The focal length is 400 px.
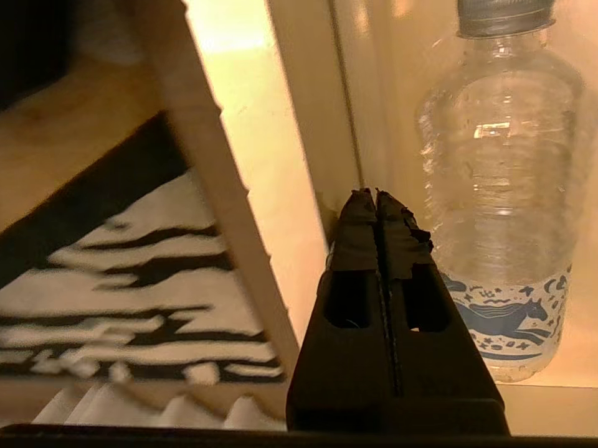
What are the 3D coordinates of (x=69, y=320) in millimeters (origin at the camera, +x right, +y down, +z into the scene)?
(-492, 207, 905)

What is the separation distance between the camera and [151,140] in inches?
23.88

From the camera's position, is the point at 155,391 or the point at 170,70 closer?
the point at 170,70

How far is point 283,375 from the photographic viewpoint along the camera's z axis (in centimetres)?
85.2

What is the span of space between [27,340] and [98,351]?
0.599ft

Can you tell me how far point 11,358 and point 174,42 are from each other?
3.102ft

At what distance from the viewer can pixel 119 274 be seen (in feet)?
2.574

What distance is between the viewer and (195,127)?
22.84 inches

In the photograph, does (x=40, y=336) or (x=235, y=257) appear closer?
(x=235, y=257)

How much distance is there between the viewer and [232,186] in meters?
0.623

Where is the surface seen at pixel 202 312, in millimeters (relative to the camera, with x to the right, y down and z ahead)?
(-185, 171, 794)

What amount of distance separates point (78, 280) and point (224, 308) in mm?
297

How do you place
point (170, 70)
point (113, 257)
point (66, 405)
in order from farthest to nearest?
point (66, 405)
point (113, 257)
point (170, 70)

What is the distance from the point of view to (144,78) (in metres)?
0.556

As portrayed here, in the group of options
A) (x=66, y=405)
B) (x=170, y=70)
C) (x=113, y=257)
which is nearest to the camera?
(x=170, y=70)

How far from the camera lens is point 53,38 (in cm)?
47.9

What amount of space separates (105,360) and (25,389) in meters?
0.347

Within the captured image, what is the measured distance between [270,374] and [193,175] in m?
0.468

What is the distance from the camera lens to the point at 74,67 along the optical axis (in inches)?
22.34

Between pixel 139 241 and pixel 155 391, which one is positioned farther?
pixel 155 391

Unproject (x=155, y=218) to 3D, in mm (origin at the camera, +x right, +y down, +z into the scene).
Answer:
(-235, -10, 685)

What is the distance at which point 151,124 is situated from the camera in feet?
1.939

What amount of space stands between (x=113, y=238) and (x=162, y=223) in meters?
0.110
